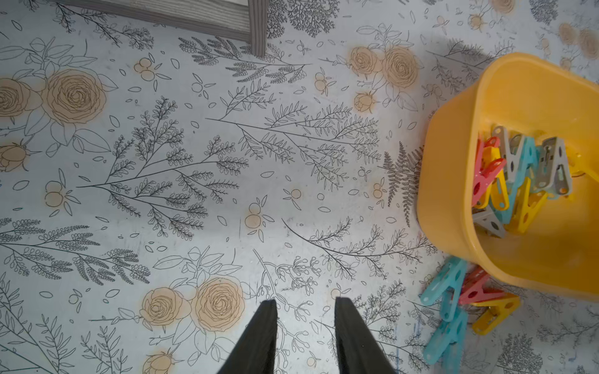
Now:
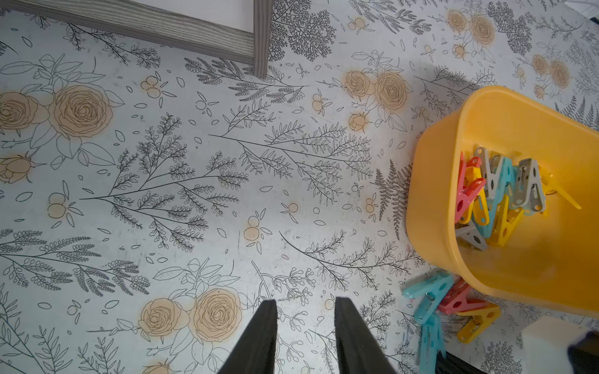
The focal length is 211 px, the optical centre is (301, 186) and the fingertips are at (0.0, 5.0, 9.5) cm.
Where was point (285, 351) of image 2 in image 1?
[290, 341]
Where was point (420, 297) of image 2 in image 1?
[432, 286]
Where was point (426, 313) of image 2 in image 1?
[439, 303]
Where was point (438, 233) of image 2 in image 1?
[452, 218]
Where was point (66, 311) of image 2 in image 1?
[68, 300]
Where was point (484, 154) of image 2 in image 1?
[504, 134]
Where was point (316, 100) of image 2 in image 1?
[319, 79]
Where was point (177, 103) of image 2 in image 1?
[173, 86]
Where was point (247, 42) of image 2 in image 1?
[243, 17]
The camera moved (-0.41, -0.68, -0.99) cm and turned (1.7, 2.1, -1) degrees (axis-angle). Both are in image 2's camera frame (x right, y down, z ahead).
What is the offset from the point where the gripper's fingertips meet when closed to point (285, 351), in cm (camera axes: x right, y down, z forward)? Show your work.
In image 1: (290, 341)
Lens distortion: small
Without the rotation = (290, 341) rotated by (-1.7, -2.1, 1) degrees = (279, 351)
Shift in x = 279 - 285 = -6 px, too small to triangulate
Depth ≈ 17.9 cm
Right of the camera ≈ -1.3 cm
Down from the camera ≈ 13.1 cm
From the fingertips = (right, down, depth) - fingertips = (-1.3, 13.1, 17.9) - (0.0, 5.0, 9.5) = (-1.3, 8.1, 8.4) cm
If I closed now, would that point be between the fingertips? no
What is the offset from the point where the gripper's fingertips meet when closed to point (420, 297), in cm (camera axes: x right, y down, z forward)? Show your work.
In image 1: (432, 286)
Lens distortion: small
Without the rotation = (432, 286) rotated by (-1.7, -2.1, 1) degrees = (422, 294)
Shift in y = 294 - 297 = -3 px, too small to triangulate
Depth ≈ 21.4 cm
Right of the camera ≈ 12.1 cm
Down from the camera ≈ 10.5 cm
From the fingertips = (right, down, depth) - fingertips = (12.1, 10.5, 21.4) - (0.0, 5.0, 9.5) = (12.1, 5.5, 11.9) cm
If I closed now, would that point be between the fingertips? no
